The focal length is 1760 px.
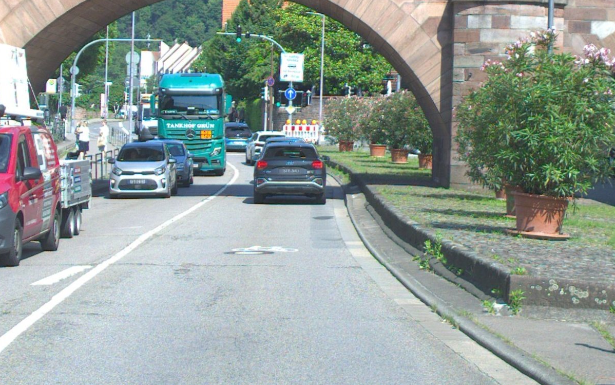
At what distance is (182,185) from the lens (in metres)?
46.4

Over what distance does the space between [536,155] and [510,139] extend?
120cm

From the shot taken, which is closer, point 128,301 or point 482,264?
point 128,301

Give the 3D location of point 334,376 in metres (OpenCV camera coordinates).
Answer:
(0.19, 1.29, 12.53)

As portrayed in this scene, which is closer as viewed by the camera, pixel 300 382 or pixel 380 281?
pixel 300 382

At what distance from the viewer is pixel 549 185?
2394cm

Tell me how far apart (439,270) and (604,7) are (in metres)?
22.6

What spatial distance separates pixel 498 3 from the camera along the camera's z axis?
4174cm

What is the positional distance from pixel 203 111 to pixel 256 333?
4893 centimetres

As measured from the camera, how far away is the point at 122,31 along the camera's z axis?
50.1 m

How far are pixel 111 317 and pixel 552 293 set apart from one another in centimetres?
408

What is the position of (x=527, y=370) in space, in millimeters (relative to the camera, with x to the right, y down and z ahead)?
(1610, 1289, 12898)

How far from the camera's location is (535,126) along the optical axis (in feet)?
78.4

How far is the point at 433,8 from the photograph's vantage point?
42816mm

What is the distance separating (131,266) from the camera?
883 inches

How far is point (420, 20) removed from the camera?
42816 millimetres

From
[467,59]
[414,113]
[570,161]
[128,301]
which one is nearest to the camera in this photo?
[128,301]

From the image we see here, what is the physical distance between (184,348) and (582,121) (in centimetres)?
1106

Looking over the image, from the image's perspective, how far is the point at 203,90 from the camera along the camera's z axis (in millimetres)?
63960

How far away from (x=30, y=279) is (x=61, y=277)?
0.39 meters

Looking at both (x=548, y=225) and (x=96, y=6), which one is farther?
(x=96, y=6)

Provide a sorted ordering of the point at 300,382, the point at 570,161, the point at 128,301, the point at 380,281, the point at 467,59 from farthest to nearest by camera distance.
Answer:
the point at 467,59 > the point at 570,161 > the point at 380,281 > the point at 128,301 > the point at 300,382

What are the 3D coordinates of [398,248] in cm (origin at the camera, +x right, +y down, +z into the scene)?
(132, 80, 2575)
